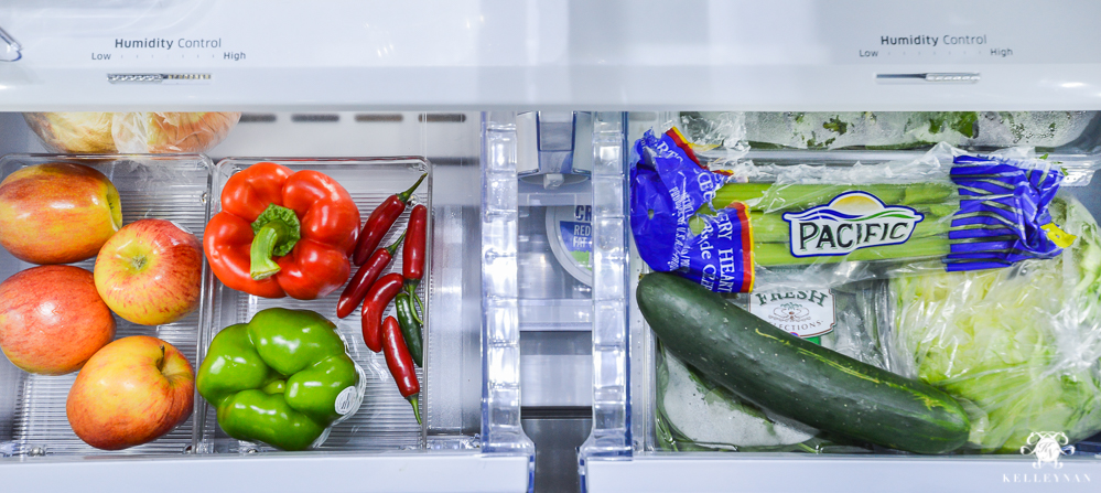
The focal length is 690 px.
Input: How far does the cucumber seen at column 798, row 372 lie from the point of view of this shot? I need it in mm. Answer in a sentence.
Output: The cucumber seen at column 798, row 372 appears at a camera distance of 390 mm.
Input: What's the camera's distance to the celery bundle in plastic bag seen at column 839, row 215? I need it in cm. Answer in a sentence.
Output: The camera sees the celery bundle in plastic bag seen at column 839, row 215 at a depth of 39.7 cm.
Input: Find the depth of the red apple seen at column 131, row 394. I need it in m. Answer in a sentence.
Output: In camera coordinates, the red apple seen at column 131, row 394 has a depth of 0.410 m.
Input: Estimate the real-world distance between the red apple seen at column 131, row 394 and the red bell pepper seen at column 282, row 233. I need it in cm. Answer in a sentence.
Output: Measured point to point, the red apple seen at column 131, row 394 and the red bell pepper seen at column 282, row 233 are 12.9 cm apart.
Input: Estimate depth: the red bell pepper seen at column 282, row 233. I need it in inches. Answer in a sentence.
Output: The z-distance from the camera to the red bell pepper seen at column 282, row 233 is 17.7 in.
